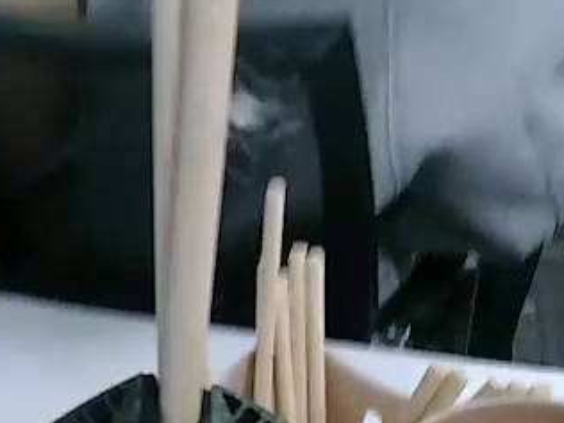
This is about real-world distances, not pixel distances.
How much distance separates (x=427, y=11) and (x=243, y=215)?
215 millimetres

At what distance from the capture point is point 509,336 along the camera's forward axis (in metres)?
1.158

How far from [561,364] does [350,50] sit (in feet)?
3.594

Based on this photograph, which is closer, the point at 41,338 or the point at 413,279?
the point at 41,338

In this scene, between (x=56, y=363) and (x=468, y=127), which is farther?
(x=468, y=127)

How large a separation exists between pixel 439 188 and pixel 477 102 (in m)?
0.083

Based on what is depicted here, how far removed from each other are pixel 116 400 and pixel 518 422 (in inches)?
5.38

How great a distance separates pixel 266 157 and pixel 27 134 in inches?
7.80

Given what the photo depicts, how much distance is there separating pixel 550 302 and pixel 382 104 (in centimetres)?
104.8

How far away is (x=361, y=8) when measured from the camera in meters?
0.667

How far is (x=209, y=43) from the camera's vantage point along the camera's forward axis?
0.373ft

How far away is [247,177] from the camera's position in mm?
606

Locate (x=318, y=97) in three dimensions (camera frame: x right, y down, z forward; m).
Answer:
(0.023, -0.071, 0.514)

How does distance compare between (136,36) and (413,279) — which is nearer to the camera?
(136,36)

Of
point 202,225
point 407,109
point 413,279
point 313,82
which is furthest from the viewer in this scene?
point 413,279

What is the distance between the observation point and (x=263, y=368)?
266 mm

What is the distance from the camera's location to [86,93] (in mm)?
573

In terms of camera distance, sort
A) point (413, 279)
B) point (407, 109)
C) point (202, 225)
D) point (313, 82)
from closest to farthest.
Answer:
point (202, 225) → point (313, 82) → point (407, 109) → point (413, 279)

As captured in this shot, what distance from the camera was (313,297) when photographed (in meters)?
0.275

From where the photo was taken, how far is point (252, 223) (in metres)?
0.651

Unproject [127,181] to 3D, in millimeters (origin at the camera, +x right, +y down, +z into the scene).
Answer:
(-124, -25, 645)

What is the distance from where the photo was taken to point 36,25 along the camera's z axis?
533mm

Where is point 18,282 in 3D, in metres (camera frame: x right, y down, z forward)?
(-0.272, 0.073, 0.813)
